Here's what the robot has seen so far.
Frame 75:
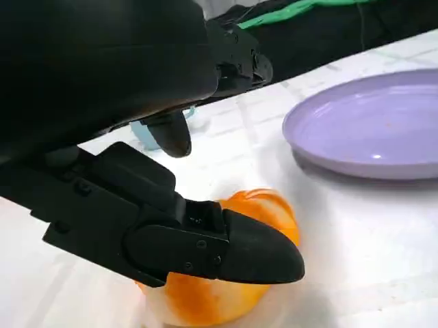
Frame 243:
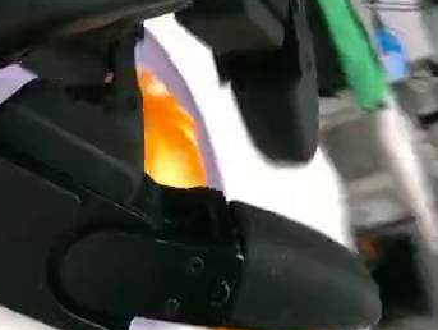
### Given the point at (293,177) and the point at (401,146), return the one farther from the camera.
The point at (401,146)

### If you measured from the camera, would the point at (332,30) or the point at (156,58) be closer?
The point at (156,58)

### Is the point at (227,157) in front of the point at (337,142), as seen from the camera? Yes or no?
Yes

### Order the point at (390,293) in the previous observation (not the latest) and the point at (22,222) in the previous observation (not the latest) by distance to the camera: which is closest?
The point at (390,293) in the previous observation (not the latest)

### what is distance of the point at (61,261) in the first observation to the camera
~0.255 metres

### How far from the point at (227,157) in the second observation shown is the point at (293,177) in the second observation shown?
~0.176 metres

